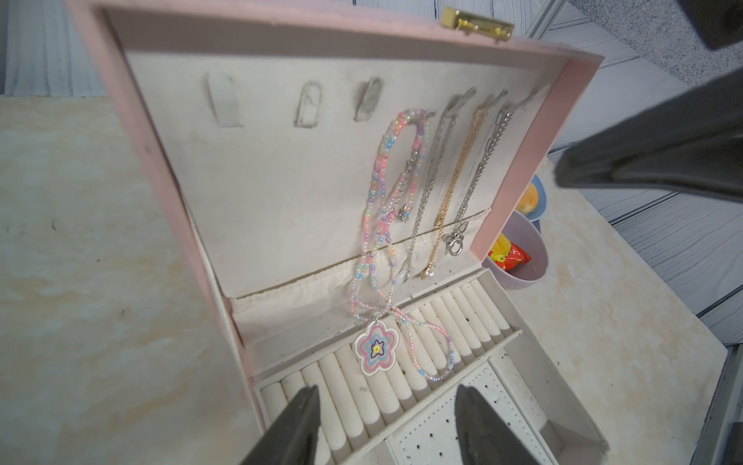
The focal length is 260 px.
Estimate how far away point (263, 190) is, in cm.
11.1
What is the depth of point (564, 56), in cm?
15.2
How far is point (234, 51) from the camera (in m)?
0.08
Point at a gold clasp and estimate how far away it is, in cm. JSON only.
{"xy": [460, 20], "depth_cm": 9.6}
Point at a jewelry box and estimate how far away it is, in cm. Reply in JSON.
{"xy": [259, 92], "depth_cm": 8.8}
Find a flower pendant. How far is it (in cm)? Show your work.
Location: (375, 344)
Opposite edges: (356, 353), (398, 339)
Size in pixels = √((398 − 356)² + (353 − 339)²) = 44 px
True size ≈ 3.5 cm
Distance = focal length × true size ÷ size in pixels = 260 × 3.5 ÷ 44 = 20.7 cm
